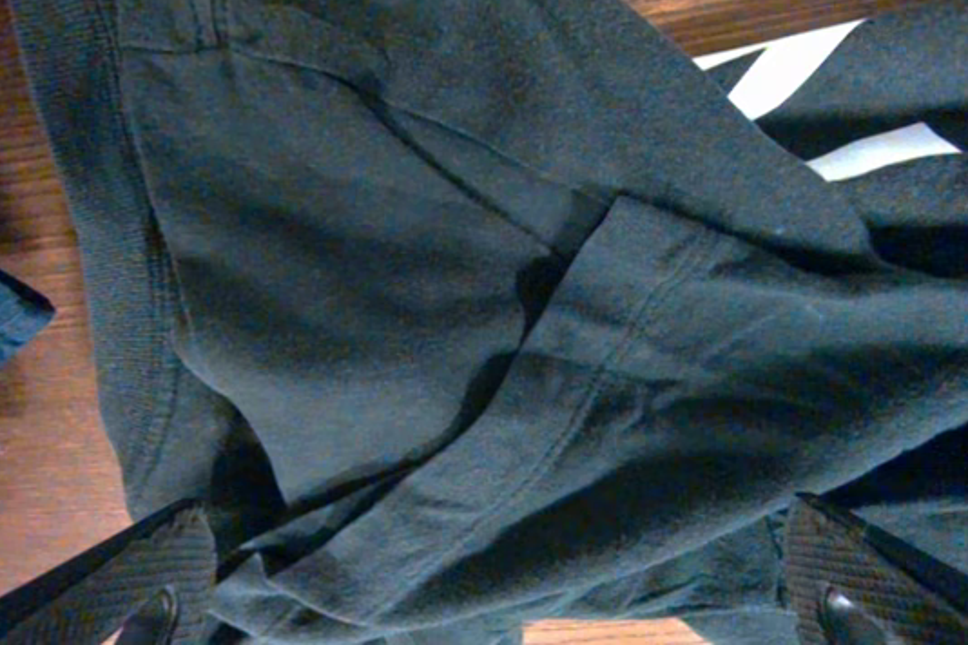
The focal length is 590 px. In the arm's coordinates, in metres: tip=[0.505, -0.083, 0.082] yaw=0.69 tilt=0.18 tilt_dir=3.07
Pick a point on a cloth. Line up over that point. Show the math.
Cloth: pixel (510, 325)
Where the gripper would land: (524, 398)
Error right in the image ≈ -0.005 m
Error up in the image ≈ 0.014 m
Image right, in the arm's axes = (cos(yaw), sin(yaw)) = (cos(0.69), sin(0.69)) = (0.771, 0.637)
Image up, in the arm's axes = (-sin(yaw), cos(yaw)) = (-0.637, 0.771)
Move = error right · image right + error up · image up = -0.005 · (0.771, 0.637) + 0.014 · (-0.637, 0.771) = (-0.013, 0.008) m
Target = tip + move = (0.505, -0.083) + (-0.013, 0.008) = (0.492, -0.075) m
Length of the move = √((-0.013)² + 0.008²) = 0.015 m
Lined up before the move (within 0.02 m)? 0.015 < 0.02, so yes
